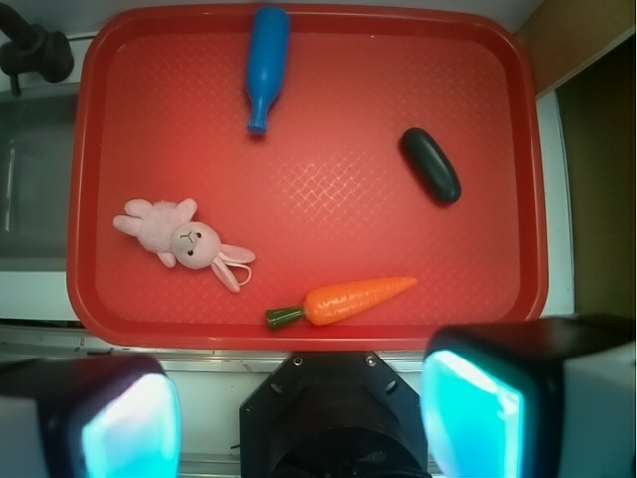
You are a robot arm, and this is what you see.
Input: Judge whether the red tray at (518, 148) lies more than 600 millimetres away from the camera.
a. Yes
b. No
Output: b
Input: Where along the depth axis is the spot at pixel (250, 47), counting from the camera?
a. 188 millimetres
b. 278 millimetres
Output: b
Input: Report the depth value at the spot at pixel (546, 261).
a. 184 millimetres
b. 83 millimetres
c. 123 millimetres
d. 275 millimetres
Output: d
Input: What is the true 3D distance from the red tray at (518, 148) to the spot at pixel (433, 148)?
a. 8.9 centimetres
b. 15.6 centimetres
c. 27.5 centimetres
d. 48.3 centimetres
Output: a
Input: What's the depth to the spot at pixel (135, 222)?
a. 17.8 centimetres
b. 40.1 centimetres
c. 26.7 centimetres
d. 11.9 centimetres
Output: c
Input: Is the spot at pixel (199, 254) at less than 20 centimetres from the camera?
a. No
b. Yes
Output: a
